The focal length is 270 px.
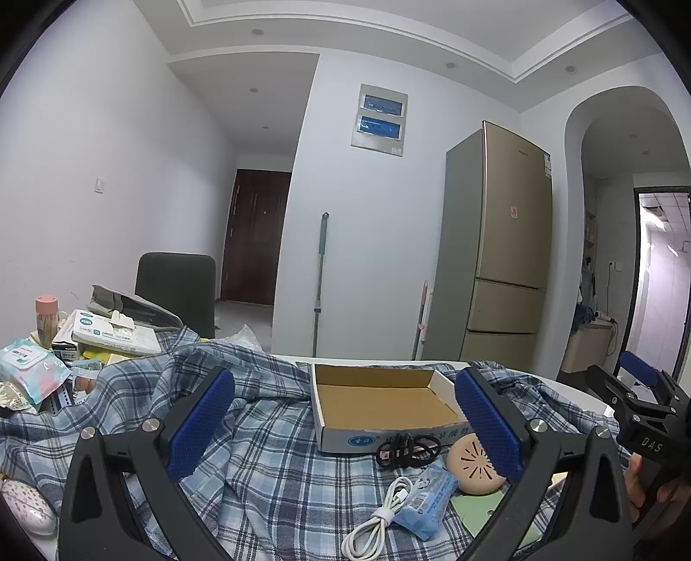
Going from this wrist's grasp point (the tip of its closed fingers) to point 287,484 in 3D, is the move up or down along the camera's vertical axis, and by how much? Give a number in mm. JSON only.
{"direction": "down", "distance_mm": 161}

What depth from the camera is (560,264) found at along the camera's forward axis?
1.278m

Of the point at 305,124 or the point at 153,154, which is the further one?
the point at 153,154

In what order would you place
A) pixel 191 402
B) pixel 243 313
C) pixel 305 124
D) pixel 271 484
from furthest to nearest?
pixel 243 313
pixel 305 124
pixel 271 484
pixel 191 402

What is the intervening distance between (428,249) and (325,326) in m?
0.784

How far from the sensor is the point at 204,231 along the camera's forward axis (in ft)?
9.971

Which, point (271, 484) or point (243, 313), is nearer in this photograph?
point (271, 484)

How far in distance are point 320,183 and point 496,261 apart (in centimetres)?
104.3

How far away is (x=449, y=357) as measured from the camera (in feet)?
4.256

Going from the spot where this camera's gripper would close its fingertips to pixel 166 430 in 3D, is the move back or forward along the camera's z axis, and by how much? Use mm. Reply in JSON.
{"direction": "back", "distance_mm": 70}

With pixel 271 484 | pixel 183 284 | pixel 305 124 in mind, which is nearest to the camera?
pixel 271 484

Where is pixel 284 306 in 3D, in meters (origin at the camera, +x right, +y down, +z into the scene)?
(-0.349, 0.088, 1.507)

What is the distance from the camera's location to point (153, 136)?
1443 mm

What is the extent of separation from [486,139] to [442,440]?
132.2cm

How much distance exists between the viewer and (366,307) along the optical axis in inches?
61.51

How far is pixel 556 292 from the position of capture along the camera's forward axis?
1293 millimetres

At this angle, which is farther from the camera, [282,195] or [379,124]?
[282,195]

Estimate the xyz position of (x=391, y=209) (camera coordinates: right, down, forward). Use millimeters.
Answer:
(272, -485, 1512)

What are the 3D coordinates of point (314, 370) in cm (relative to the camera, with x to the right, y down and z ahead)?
(-5.0, 12.6, 41.1)

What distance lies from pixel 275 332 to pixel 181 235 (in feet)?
5.991

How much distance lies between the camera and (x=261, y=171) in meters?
3.808

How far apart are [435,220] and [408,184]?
27.7 cm

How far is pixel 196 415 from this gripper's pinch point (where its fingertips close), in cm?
7.7

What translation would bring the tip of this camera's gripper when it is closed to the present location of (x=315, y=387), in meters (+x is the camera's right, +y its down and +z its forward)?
(-0.042, 0.099, 0.221)

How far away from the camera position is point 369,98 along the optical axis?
54.58 inches

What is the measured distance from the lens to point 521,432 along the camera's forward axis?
0.201 ft

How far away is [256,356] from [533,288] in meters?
1.371
